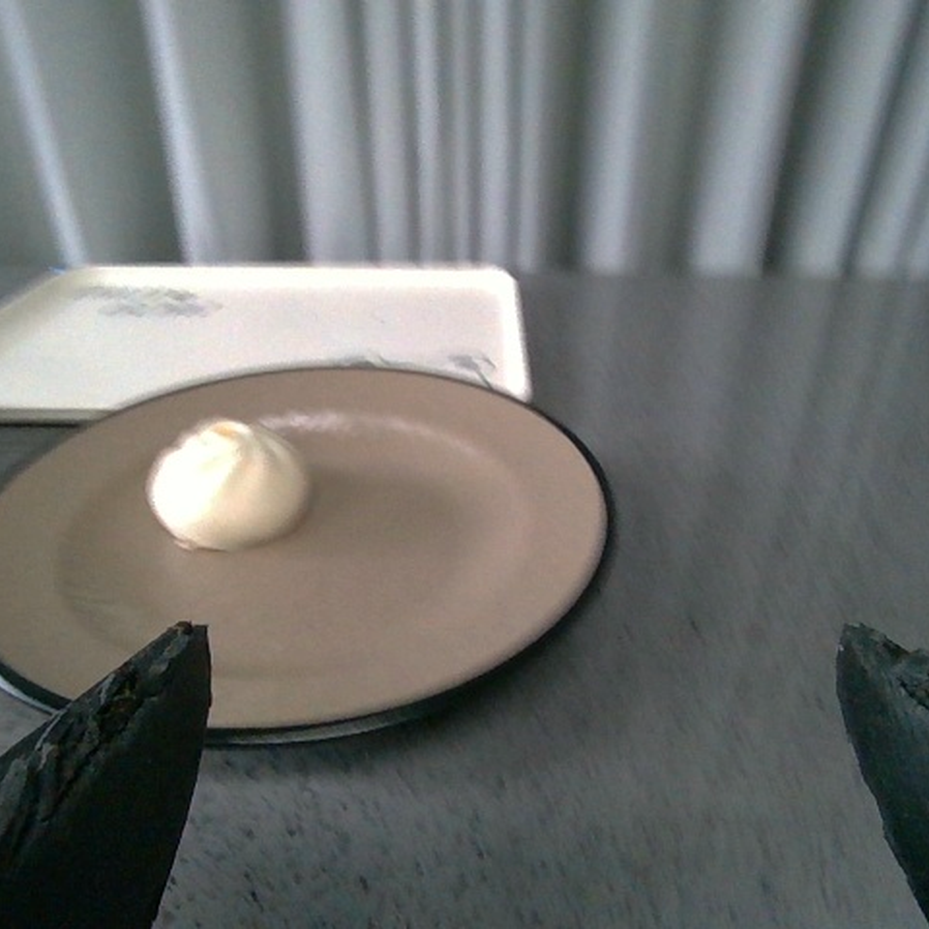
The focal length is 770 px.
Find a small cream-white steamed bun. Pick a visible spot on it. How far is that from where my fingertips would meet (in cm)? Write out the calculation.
Where the fingertips would meet: pixel (506, 647), depth ~ 10.0 cm
Small cream-white steamed bun: pixel (227, 484), depth ~ 27.4 cm
Forward = object depth - fingertip depth = 27.4 - 10.0 = 17.4 cm
Right of the fingertips ~ -8.5 cm
Down from the fingertips ~ -1.9 cm
Distance = sqrt(forward**2 + right**2 + down**2) = sqrt(17.4**2 + (-8.5)**2 + (-1.9)**2) = 19.5 cm
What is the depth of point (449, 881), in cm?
20.3
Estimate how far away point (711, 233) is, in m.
0.69
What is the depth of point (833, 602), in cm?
30.0
